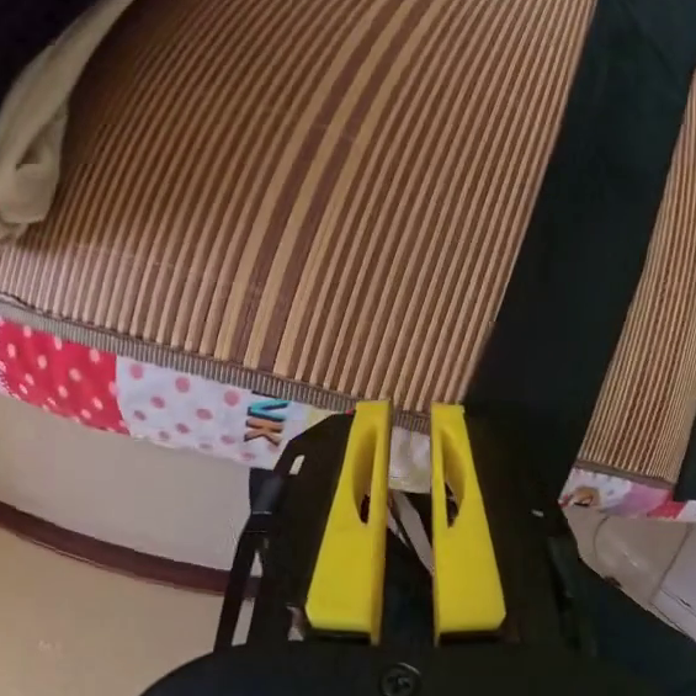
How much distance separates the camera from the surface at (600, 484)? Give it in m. About 0.263 m
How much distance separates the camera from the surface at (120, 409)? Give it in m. About 0.226 m
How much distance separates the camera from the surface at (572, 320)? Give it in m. About 0.225 m
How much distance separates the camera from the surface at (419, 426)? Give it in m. About 0.234 m
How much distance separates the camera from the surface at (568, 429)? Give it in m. About 0.237 m
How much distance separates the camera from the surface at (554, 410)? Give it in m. About 0.235 m
